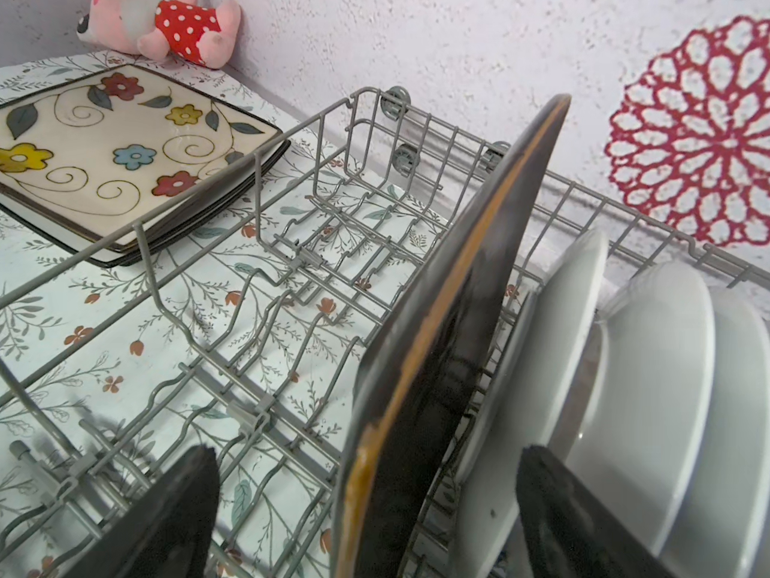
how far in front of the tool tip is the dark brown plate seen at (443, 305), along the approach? about 1.1 cm
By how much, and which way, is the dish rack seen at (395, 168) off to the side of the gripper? 3.5 cm to the right
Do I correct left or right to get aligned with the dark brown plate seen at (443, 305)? right
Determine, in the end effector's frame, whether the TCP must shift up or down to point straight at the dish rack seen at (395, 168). down
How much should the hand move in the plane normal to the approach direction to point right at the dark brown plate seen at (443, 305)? 1.7 cm to the right, 3.5 cm up
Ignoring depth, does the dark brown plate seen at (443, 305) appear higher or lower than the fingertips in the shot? higher
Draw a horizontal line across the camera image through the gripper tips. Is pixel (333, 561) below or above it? below
